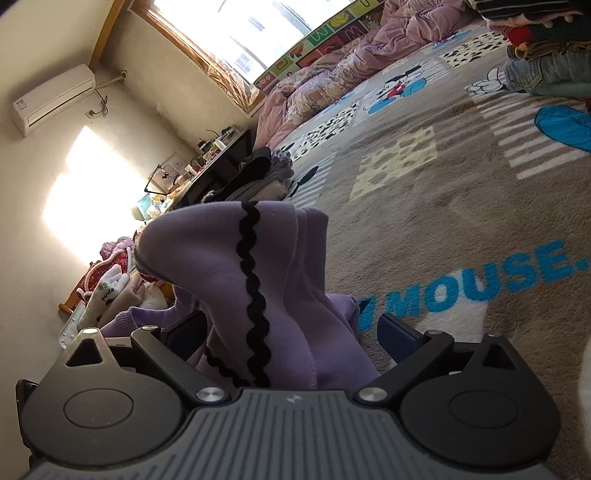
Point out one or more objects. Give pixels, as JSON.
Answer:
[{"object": "stacked clothes", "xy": [547, 69]}]

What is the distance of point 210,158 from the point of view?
196.9 centimetres

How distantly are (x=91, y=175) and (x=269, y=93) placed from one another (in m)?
1.506

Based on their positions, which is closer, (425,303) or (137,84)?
(425,303)

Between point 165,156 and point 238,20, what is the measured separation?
133.6cm

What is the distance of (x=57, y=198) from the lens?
4.721ft

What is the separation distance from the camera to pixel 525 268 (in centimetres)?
13.6

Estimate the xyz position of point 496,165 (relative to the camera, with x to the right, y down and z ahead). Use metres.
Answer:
(0.202, -0.077, 0.217)

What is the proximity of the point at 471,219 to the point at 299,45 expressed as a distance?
1.791 metres

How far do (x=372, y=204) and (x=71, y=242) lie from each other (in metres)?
2.010

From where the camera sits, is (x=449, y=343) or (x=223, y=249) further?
(x=223, y=249)

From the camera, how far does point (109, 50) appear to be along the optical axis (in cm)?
175.9

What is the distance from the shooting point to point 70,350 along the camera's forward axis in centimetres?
6.3

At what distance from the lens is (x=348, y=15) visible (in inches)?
48.68

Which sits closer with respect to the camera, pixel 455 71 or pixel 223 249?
pixel 223 249

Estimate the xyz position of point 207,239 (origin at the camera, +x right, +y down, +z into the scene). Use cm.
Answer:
(-3.5, 0.0, 10.7)

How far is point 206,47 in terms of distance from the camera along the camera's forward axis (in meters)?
1.698

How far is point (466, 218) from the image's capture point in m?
0.209
